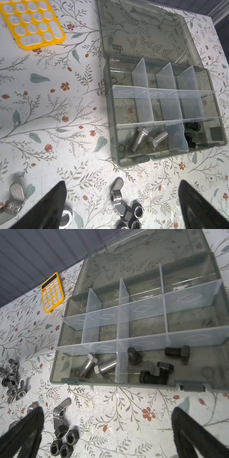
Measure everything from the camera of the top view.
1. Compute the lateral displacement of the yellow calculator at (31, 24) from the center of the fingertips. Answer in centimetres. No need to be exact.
left 16
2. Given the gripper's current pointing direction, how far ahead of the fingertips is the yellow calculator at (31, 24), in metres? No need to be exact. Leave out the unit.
0.22
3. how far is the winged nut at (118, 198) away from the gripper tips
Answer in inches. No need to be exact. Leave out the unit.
6
